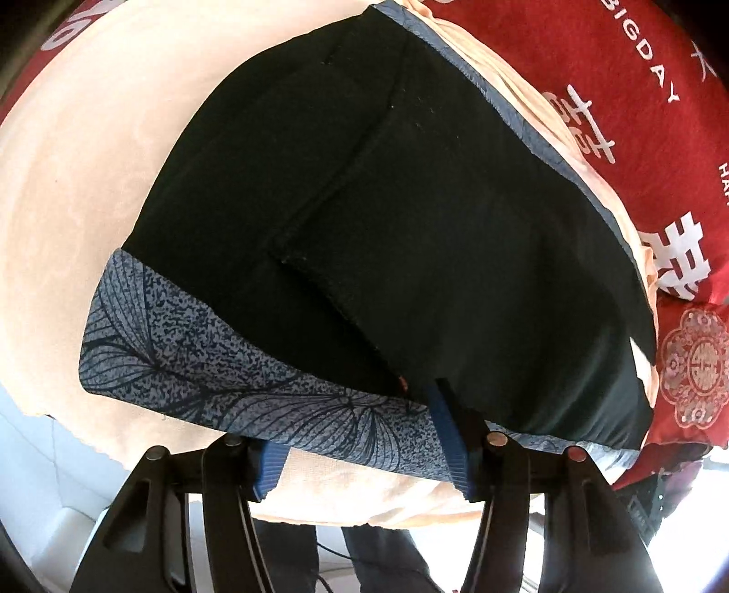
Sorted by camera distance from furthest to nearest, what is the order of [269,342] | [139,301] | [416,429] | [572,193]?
[572,193]
[416,429]
[269,342]
[139,301]

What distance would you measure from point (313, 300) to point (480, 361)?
9.3 cm

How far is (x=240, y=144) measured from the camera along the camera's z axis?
8.1cm

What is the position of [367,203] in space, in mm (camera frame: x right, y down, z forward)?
(0, -42, 105)

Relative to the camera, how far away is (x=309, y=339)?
0.099 metres

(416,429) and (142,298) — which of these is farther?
(416,429)

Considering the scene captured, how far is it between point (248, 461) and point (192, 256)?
6.7 cm

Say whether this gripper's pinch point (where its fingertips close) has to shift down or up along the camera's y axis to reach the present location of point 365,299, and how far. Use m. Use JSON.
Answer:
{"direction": "up", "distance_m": 0.038}

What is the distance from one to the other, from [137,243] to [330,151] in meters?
0.078

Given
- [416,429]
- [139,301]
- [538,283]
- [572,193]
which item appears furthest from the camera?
[572,193]

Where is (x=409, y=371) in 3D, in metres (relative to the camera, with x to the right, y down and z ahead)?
(0.018, 0.027, 0.119)

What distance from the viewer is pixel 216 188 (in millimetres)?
78

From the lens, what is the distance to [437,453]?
0.417 feet

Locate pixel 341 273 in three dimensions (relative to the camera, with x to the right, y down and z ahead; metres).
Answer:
(-0.009, -0.013, 0.100)

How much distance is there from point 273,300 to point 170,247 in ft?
0.132

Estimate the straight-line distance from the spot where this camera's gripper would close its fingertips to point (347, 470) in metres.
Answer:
0.054

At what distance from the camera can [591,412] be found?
173mm

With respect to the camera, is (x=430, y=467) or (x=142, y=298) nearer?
(x=142, y=298)

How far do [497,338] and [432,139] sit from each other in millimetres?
114

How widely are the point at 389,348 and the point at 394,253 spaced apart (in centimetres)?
3.8

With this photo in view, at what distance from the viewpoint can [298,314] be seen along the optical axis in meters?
0.096

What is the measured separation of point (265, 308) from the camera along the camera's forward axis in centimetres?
9.0

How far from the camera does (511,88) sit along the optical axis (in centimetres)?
24.2

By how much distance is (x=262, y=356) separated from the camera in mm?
91

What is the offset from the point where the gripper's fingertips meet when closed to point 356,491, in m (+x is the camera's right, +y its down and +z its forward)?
(-0.006, 0.074, 0.012)

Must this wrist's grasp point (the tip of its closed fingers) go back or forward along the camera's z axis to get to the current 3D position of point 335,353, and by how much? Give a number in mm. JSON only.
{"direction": "back", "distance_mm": 26}
